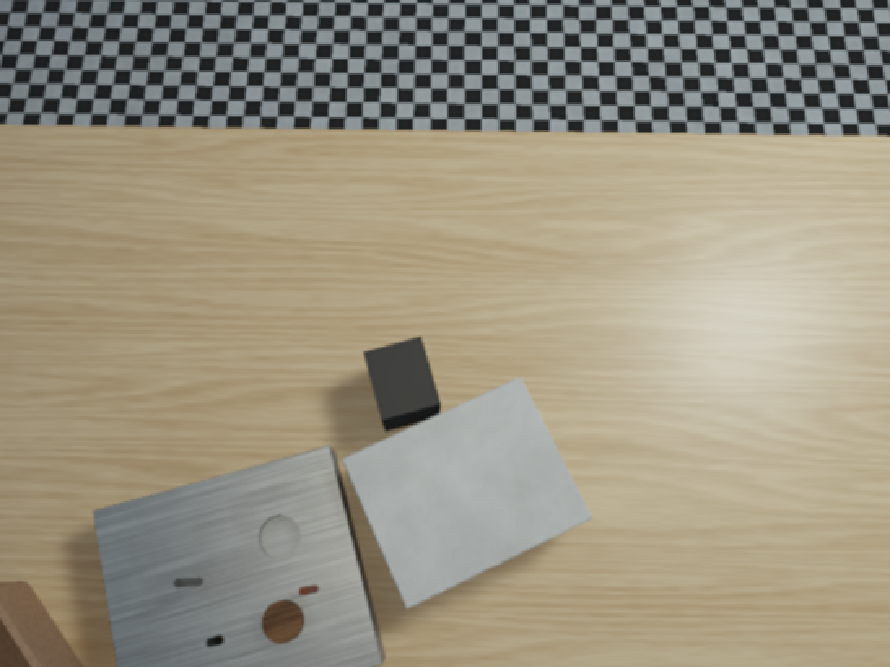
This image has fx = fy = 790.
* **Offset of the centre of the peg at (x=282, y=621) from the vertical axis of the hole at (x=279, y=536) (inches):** 2.1
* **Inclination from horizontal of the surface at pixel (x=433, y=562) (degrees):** 0
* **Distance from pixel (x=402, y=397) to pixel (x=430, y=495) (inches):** 2.8
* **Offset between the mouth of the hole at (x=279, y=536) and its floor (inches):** 0.3
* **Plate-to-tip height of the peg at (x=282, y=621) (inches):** 0.3
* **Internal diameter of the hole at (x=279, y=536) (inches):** 1.1
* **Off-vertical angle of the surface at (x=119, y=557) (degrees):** 90
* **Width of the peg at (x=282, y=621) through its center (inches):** 1.0
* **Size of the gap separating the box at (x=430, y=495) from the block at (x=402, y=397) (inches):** 0.3
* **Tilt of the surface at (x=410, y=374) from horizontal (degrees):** 0
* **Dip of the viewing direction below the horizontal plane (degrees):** 74
